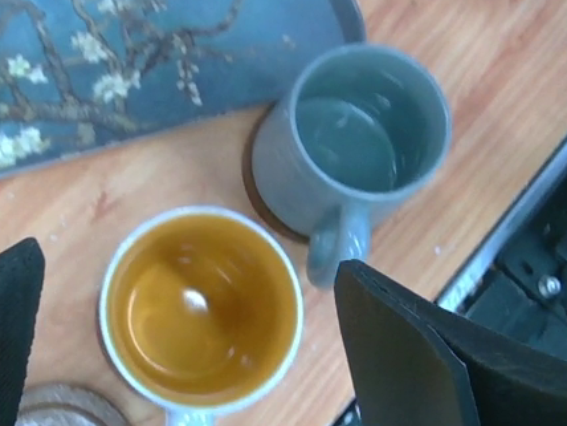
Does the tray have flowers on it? Yes, the tray is decorated with pale blossoms on branches.
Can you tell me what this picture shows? Two mugs stand on a wooden surface beside a blue tray decorated with blossoming branches, with dark gripper fingers at the edges of the view.
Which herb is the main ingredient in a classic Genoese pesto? Basil
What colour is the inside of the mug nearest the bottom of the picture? Amber yellow
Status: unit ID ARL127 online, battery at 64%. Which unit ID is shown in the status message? The unit ID is ARL127.
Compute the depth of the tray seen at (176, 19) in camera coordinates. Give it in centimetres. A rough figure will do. 40
